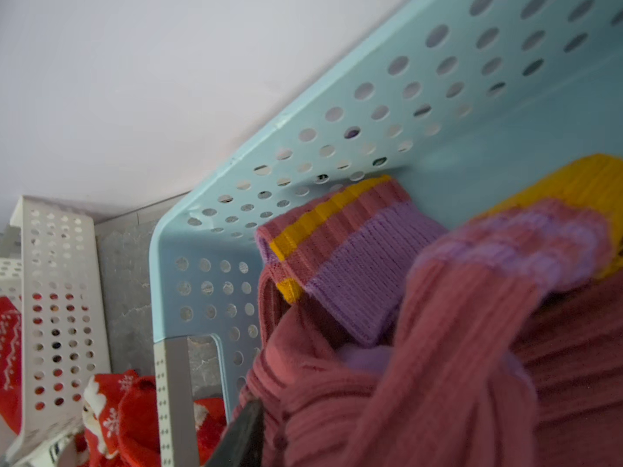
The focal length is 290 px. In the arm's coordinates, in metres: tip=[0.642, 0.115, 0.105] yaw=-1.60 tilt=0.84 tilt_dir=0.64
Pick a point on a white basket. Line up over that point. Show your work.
White basket: pixel (45, 266)
Spot straight below the gripper: (400, 373)
Gap right in the image: about -0.440 m
Gap up in the image: about 0.075 m
Image right, in the arm's axes = (cos(yaw), sin(yaw)) = (cos(-1.60), sin(-1.60)) = (-0.029, -1.000)
Image up, in the arm's axes = (-sin(yaw), cos(yaw)) = (1.000, -0.029)
Move = gap right * image right + gap up * image up = -0.440 * (-0.029, -1.000) + 0.075 * (1.000, -0.029) = (0.088, 0.438) m
Target = tip + move = (0.642, 0.115) + (0.088, 0.438) = (0.730, 0.553) m
Length of the move = sqrt(0.088^2 + 0.438^2) = 0.447 m
Lined up already (within 0.02 m)? 0.447 >= 0.02, so no
